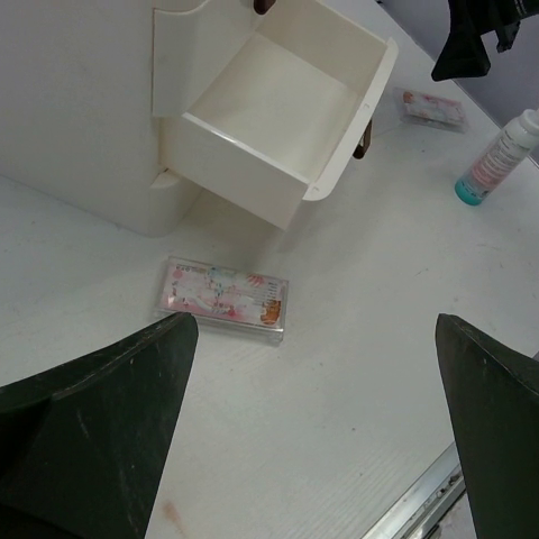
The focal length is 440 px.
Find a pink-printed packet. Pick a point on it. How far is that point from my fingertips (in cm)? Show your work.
Where the fingertips would meet: pixel (313, 323), depth ≈ 14.9 cm
Pink-printed packet: pixel (227, 298), depth ≈ 40.4 cm
Ahead = object depth − fingertip depth = 40.4 − 14.9 = 25.5 cm
Right of the fingertips ≈ -8.8 cm
Down from the fingertips ≈ 0.6 cm
Total distance = √(ahead² + right² + down²) = √(25.5² + (-8.8)² + 0.6²) = 27.0 cm
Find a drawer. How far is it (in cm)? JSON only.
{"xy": [272, 134], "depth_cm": 42.7}
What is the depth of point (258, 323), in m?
0.403
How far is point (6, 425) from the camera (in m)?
0.065
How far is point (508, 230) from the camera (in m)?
0.608
